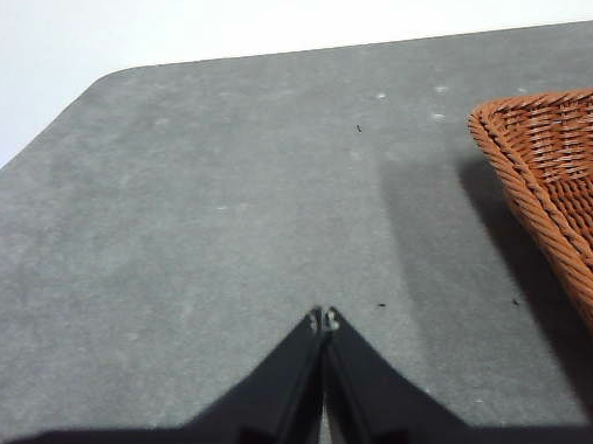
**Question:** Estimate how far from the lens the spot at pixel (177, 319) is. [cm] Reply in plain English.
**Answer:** 31.5 cm or so.

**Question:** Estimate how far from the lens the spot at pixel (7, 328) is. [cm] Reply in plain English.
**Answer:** 32.7 cm or so.

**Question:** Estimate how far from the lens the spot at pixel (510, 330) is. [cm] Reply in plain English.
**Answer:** 27.5 cm or so.

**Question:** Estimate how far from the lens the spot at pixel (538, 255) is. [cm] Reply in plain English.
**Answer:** 32.1 cm or so.

